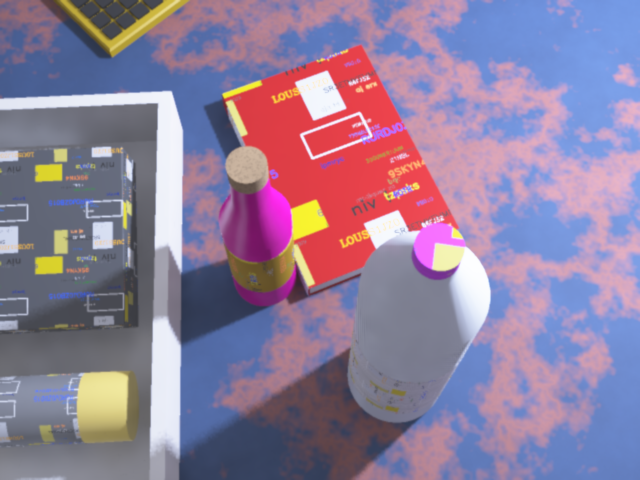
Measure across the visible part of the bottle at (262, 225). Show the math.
Real size: about 5.7 cm
Edges: (220, 228), (291, 223)
Size in pixels = sqrt((291 - 220)^2 + (228 - 223)^2) = 71 px
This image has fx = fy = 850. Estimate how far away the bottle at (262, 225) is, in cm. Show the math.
Distance from the camera = focal length * real size / size in pixels = 850 * 5.7 / 71 = 68.2 cm
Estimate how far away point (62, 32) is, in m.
0.932
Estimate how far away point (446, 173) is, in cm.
86.6
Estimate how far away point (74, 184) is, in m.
0.756
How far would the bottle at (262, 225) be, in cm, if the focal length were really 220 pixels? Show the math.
Distance from the camera = focal length * real size / size in pixels = 220 * 5.7 / 71 = 17.7 cm
